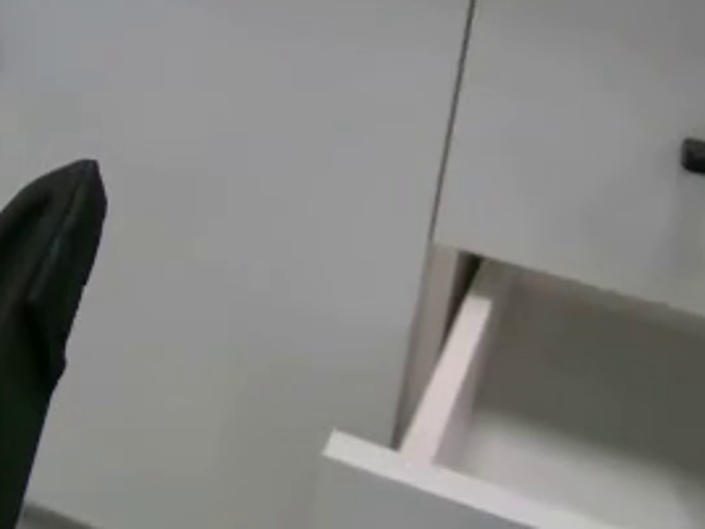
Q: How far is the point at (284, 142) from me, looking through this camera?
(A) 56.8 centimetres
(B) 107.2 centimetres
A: A
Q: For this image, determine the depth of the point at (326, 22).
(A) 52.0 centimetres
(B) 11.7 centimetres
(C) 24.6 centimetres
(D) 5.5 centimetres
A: A
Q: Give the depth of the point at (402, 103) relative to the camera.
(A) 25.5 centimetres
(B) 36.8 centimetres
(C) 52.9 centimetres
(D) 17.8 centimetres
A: C
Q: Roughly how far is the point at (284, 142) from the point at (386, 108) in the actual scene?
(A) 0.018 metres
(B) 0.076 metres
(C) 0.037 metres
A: B
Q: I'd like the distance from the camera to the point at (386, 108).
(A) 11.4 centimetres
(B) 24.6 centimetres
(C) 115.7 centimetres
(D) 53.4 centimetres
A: D
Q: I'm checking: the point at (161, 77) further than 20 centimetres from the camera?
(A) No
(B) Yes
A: B
